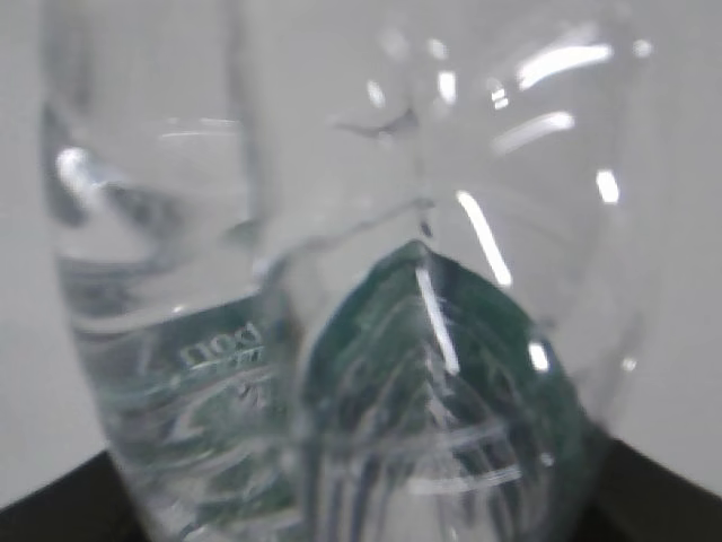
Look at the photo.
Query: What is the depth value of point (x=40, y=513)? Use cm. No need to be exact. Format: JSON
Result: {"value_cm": 6}
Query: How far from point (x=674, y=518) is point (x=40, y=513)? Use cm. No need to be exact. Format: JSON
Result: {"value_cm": 7}
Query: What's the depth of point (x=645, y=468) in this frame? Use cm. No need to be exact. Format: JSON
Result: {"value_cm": 7}
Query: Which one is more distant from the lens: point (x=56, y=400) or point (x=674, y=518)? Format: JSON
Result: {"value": "point (x=56, y=400)"}
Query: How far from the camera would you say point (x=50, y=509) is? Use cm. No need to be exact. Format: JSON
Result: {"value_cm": 6}
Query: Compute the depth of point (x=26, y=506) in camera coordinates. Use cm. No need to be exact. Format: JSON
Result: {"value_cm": 7}
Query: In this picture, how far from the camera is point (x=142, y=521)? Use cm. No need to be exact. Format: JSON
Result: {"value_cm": 6}
